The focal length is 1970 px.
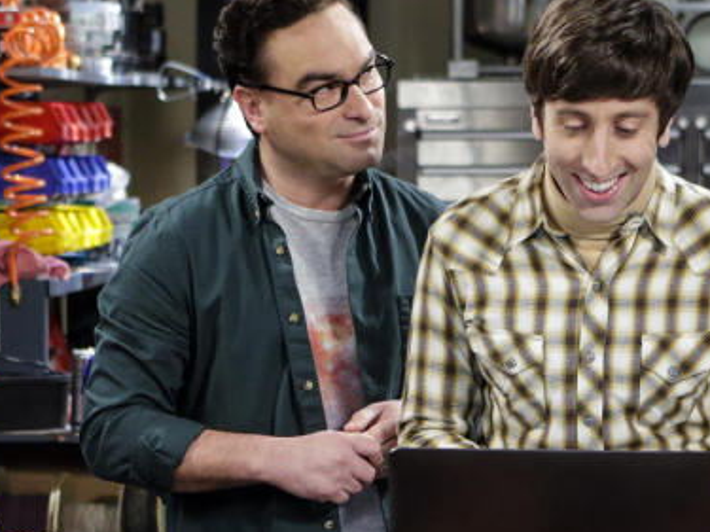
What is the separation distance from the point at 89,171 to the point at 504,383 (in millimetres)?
2890

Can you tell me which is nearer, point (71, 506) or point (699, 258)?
point (699, 258)

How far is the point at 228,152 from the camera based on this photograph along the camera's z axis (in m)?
4.71

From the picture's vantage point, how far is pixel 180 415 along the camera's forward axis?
8.68 ft

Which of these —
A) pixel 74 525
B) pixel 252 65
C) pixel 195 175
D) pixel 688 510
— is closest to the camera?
pixel 688 510

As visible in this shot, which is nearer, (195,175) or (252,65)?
(252,65)

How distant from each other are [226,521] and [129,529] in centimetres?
187

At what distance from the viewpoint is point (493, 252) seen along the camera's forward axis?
2.28 metres

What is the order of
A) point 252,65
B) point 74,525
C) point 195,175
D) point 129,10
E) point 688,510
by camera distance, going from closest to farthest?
point 688,510 < point 252,65 < point 74,525 < point 129,10 < point 195,175

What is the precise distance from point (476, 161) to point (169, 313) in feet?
12.2

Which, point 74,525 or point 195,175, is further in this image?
point 195,175

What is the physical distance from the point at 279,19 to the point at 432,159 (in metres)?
3.72

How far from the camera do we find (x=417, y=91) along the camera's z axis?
6.27 metres

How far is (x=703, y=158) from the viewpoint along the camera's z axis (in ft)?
20.5

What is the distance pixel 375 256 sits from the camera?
8.69 feet

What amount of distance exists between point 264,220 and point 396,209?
7.2 inches

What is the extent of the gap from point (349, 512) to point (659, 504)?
0.73m

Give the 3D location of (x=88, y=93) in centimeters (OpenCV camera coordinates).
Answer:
(-83, -54, 620)

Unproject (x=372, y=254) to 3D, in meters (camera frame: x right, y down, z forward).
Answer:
(0.02, -0.01, 2.65)

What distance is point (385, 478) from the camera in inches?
100

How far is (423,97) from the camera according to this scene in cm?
628

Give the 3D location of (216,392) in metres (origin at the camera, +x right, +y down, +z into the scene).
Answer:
(-0.18, 0.17, 2.63)

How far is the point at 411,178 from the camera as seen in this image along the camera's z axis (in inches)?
249
